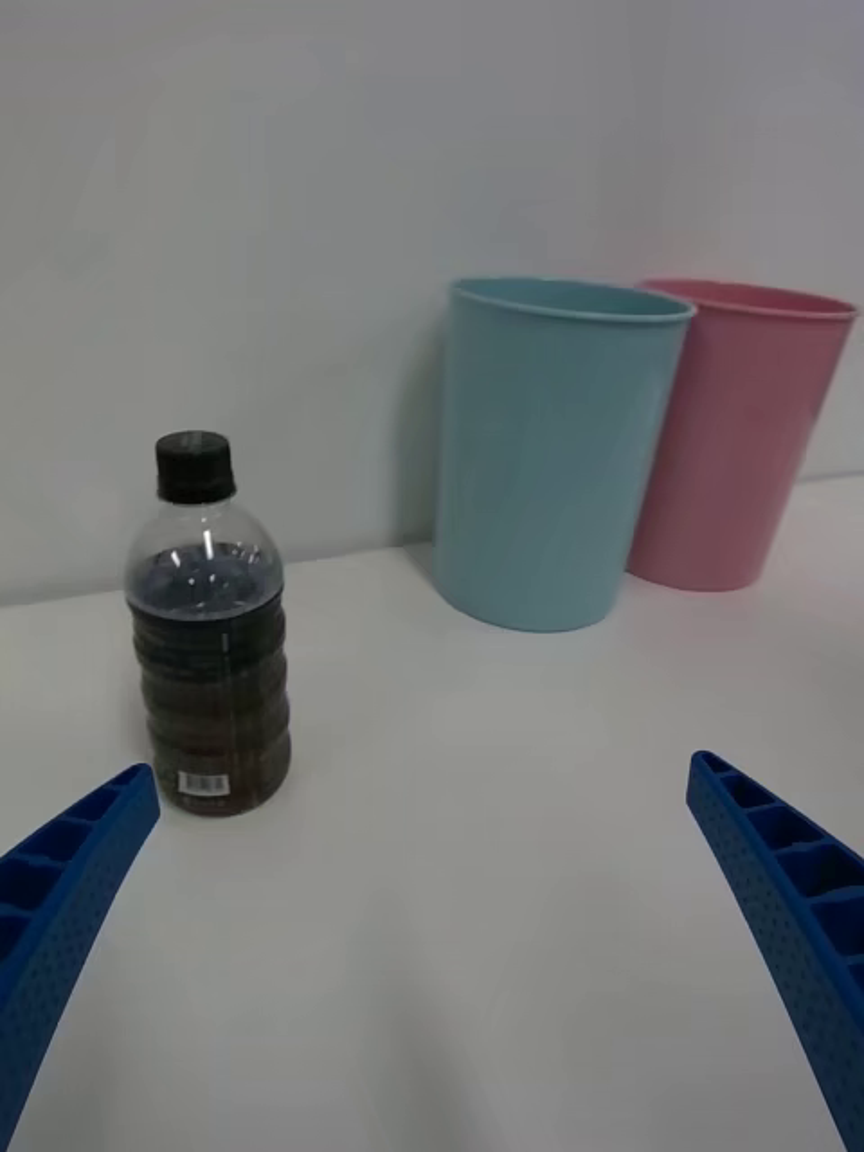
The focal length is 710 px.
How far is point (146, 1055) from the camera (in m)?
0.244
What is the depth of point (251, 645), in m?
0.308
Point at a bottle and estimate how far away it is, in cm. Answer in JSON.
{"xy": [206, 598], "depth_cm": 29.0}
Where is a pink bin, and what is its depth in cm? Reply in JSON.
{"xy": [747, 389], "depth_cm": 49.6}
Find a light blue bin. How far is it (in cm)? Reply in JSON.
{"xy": [549, 434], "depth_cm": 43.8}
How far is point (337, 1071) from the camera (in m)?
0.242
